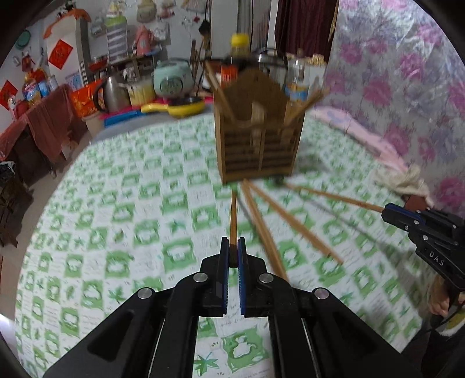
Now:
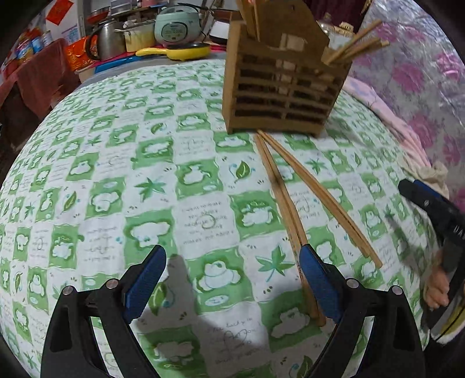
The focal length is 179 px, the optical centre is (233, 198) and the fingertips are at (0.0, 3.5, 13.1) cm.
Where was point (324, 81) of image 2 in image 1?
[286, 135]
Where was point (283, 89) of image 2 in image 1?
[257, 150]
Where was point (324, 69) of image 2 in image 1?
[284, 126]
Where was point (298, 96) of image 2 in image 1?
[269, 151]
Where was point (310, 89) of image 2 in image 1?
[276, 144]
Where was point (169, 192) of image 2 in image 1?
[189, 228]
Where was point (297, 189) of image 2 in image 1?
[271, 218]
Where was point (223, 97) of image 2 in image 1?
[217, 156]
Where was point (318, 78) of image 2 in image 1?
[281, 134]
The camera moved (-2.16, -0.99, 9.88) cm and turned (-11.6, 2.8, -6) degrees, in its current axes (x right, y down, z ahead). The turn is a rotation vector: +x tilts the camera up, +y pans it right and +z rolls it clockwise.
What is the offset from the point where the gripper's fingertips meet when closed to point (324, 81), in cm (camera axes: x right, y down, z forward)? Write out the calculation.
Same point in image 1: (286, 135)
Lens distortion: too large to triangulate
Estimated depth: about 16.2 cm
Right of the camera: about 11.0 cm
Down from the camera: about -14.1 cm
Offset = (right, down, depth) - fingertips = (11.0, -14.1, 16.2) - (0.0, 3.5, 13.1) = (11.0, -17.6, 3.1) cm
Would the fingertips close on that exact spot? no
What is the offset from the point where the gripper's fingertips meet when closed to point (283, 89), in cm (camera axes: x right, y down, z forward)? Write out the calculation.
Same point in image 1: (257, 150)
Lens distortion: too large to triangulate
Estimated depth: about 17.1 cm
Right of the camera: about 5.7 cm
Down from the camera: about -12.3 cm
Offset = (right, down, depth) - fingertips = (5.7, -12.3, 17.1) - (0.0, 3.5, 13.1) = (5.7, -15.8, 4.0) cm
Would the fingertips close on that exact spot? no
